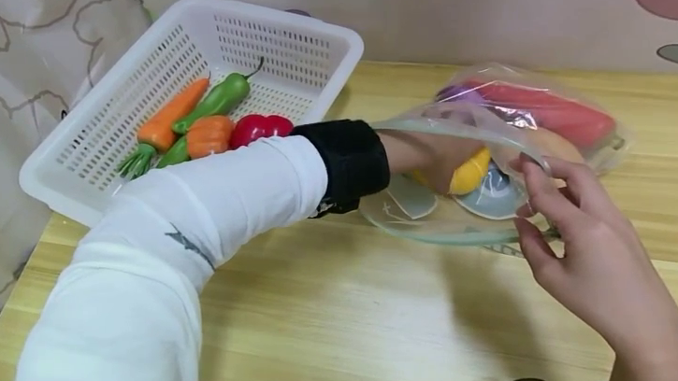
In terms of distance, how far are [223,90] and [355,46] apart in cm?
18.4

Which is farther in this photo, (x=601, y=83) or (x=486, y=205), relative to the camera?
(x=601, y=83)

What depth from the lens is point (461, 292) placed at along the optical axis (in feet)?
1.489

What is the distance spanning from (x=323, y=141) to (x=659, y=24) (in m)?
0.434

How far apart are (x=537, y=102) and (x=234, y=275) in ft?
1.276

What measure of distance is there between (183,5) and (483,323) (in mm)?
545

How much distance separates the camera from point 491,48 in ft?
1.771

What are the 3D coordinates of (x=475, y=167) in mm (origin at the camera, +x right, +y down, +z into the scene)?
(144, -27, 468)

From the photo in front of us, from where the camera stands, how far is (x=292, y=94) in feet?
1.895

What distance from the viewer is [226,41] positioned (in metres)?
0.579

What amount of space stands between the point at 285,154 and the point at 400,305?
0.257 metres

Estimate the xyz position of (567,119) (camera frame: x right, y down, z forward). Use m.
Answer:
(0.234, -0.081, 0.465)

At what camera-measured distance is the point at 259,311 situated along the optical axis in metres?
0.449

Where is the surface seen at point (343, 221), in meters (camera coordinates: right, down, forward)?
(0.004, 0.039, 0.500)

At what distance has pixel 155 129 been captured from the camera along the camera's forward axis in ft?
1.722

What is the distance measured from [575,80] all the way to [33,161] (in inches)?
25.93

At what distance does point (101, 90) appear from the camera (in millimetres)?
475

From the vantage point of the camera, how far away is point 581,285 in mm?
263

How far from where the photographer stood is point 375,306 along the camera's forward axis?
1.486 ft
